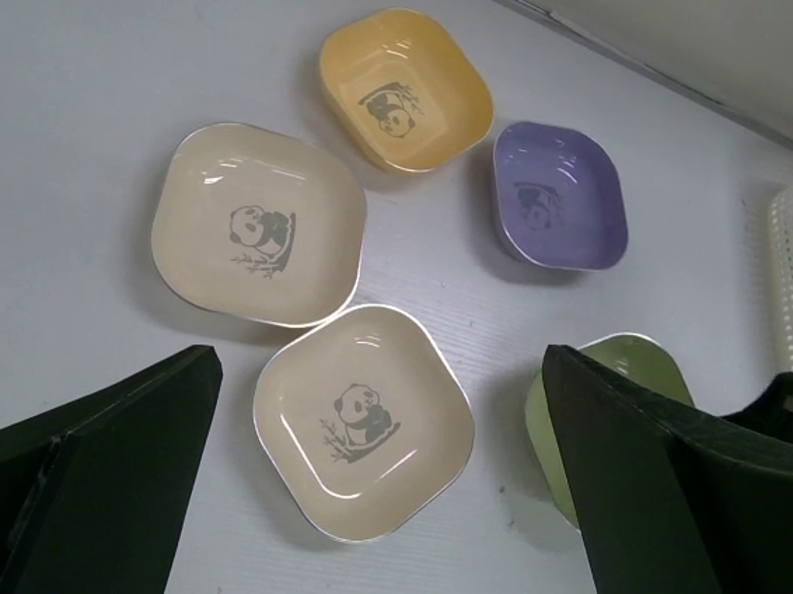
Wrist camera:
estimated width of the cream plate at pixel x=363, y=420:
15cm
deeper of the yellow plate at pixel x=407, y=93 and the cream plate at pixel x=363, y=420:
the yellow plate
